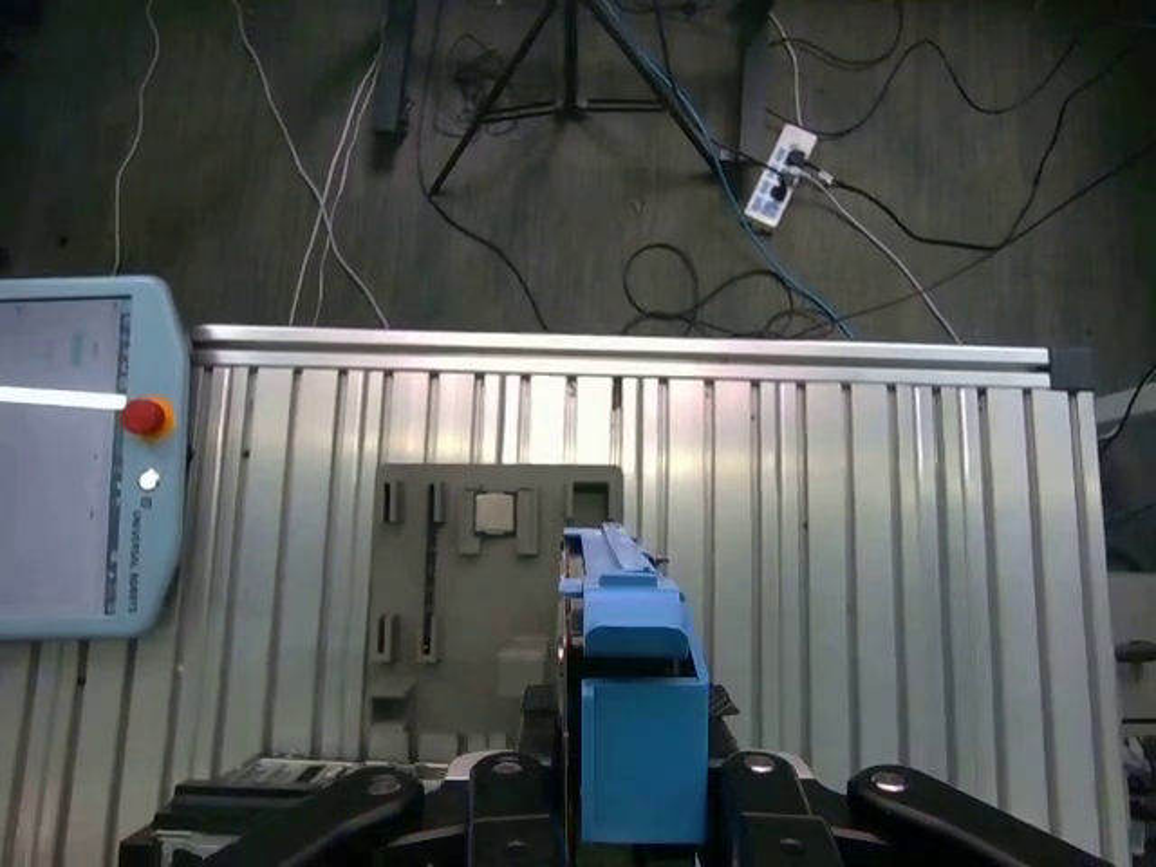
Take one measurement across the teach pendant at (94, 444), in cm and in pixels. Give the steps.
Actual size ≈ 29.6 cm
Edges: (94, 277), (94, 636)
Apparent size = 636 - 277 = 359 px
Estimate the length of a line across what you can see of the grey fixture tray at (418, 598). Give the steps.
Actual size ≈ 21.8 cm
Edges: (488, 736), (497, 465)
Apparent size = sqrt((497 - 488)^2 + (736 - 465)^2) = 271 px
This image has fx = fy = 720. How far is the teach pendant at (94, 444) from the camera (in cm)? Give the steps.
Depth = focal length * actual size / apparent size = 720 * 29.6 / 359 = 59.4 cm
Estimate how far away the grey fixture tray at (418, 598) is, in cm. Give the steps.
Depth = focal length * actual size / apparent size = 720 * 21.8 / 271 = 57.9 cm
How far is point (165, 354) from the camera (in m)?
0.585
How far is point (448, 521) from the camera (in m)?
0.593
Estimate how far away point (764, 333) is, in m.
1.495
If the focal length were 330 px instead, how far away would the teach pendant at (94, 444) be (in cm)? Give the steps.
Depth = focal length * actual size / apparent size = 330 * 29.6 / 359 = 27.2 cm
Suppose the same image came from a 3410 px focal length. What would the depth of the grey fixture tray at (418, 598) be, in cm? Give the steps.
Depth = focal length * actual size / apparent size = 3410 * 21.8 / 271 = 274.3 cm
